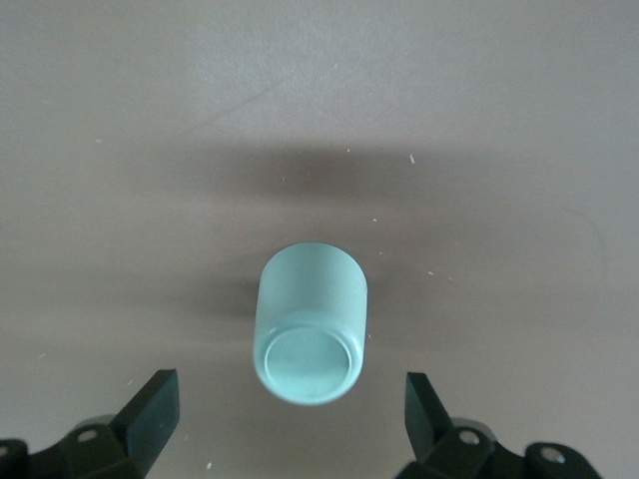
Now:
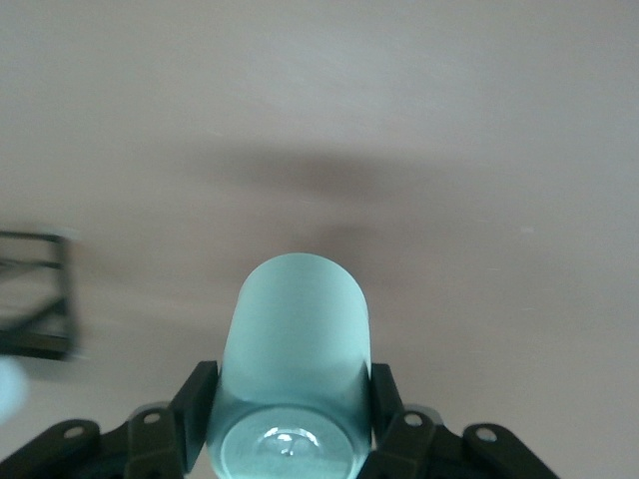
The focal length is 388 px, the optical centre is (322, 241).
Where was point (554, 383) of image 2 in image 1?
[481, 376]
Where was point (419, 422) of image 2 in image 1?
on the gripper
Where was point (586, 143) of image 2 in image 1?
[480, 23]
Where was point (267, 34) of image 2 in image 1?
out of view
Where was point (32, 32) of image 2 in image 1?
out of view
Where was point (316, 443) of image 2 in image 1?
moved
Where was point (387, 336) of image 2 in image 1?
[244, 326]
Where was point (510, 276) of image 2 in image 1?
[399, 232]
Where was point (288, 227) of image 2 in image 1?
[76, 180]
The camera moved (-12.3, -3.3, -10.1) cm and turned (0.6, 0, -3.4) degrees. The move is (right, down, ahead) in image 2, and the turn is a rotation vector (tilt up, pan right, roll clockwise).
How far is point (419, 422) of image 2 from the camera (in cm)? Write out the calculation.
Same point in image 1: it moves with the camera, so can't triangulate
Depth by eye ≈ 11.1 cm
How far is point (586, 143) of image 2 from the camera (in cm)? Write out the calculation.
Same point in image 1: (480, 23)
Lens distortion: small
Corrected for the turn = (480, 23) rotated by (-0.6, 0, 3.4) degrees = (492, 38)
Disparity in y = 38 − 143 = -105 px
Pixels from centre = 38 − 241 = -203 px
Depth = (focal length × move down − pixels from centre × move ahead) / disparity = (388 × (-3.3) − (-203) × (-10.1)) / (-105) = (-1280.4 − 2050.3) / (-105) = -3330.7 / (-105) = 31.7 cm
